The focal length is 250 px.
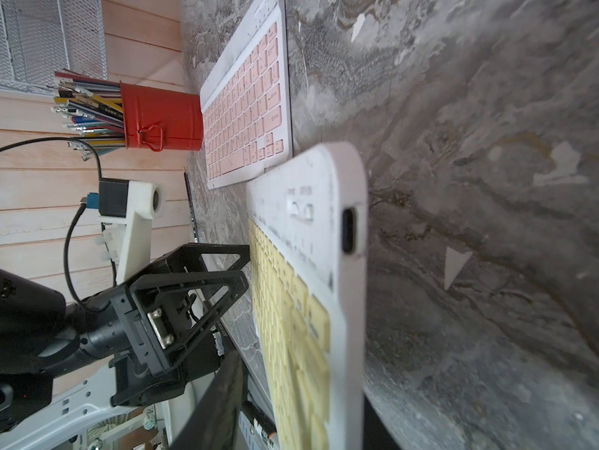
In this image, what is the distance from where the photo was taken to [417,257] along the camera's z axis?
12.8 cm

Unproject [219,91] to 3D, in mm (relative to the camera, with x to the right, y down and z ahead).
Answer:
(-105, -162, 319)

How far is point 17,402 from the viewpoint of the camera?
0.191 meters

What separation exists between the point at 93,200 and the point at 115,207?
0.080 ft

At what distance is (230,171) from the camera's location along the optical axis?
320mm

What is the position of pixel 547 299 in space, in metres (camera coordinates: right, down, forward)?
(0.085, 0.024, 0.092)

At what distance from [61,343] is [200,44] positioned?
1.288ft

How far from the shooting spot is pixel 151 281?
0.169 m

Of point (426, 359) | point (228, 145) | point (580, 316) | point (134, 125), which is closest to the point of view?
point (580, 316)

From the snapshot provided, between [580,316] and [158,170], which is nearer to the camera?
[580,316]

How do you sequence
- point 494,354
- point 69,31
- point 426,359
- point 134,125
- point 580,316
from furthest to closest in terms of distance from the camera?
point 69,31, point 134,125, point 426,359, point 494,354, point 580,316

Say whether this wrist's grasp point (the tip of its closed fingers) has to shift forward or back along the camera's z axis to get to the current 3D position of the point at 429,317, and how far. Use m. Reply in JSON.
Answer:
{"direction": "forward", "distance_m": 0.031}

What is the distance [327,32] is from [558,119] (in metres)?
0.130

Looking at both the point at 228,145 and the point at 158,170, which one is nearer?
the point at 228,145

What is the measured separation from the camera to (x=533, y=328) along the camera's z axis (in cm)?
9.6

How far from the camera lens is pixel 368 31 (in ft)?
0.447

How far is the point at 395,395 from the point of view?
147 mm

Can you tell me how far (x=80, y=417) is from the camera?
0.299 metres

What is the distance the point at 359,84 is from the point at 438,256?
0.096m

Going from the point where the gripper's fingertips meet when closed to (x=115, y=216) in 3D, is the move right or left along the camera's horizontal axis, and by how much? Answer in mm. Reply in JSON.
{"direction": "left", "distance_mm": 146}

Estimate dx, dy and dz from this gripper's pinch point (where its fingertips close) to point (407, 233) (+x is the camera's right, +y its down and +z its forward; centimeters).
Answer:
(5.9, -4.6, 3.6)

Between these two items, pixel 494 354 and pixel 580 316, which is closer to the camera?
pixel 580 316

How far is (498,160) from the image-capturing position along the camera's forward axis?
97 mm

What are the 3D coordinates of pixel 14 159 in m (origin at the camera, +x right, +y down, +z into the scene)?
(-0.529, -0.112, 0.432)

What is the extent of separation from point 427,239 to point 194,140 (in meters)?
0.397

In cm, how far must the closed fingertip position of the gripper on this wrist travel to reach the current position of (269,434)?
26.3
